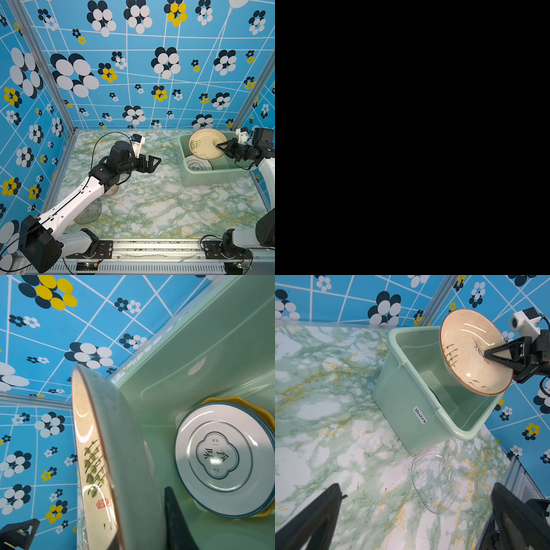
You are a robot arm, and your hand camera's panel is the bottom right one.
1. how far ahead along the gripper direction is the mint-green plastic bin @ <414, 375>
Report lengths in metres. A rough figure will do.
about 0.21 metres
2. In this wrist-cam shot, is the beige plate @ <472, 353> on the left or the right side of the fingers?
right
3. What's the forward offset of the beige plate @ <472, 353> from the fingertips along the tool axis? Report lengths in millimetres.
about 268 millimetres
